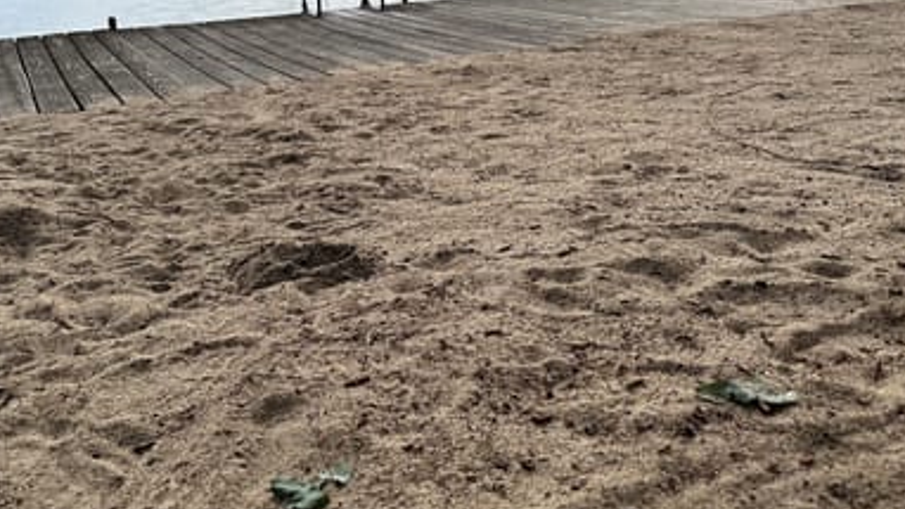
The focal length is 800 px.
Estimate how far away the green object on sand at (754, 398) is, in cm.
198.0
